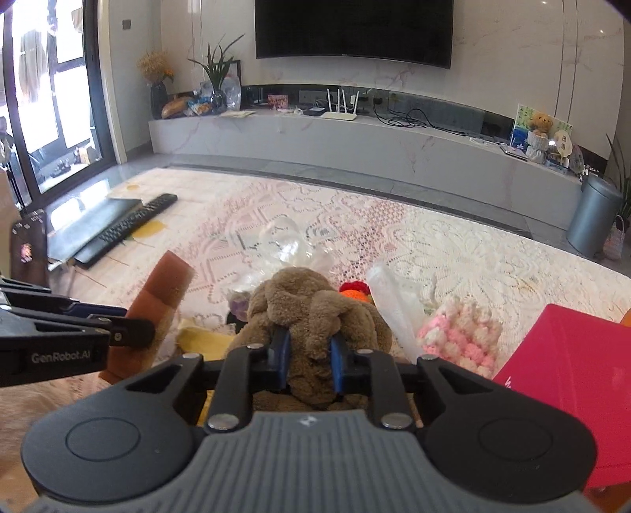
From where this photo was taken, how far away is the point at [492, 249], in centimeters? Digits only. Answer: 37.6
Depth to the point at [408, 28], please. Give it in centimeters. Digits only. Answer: 111.6
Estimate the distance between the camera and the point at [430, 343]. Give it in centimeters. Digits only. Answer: 20.8
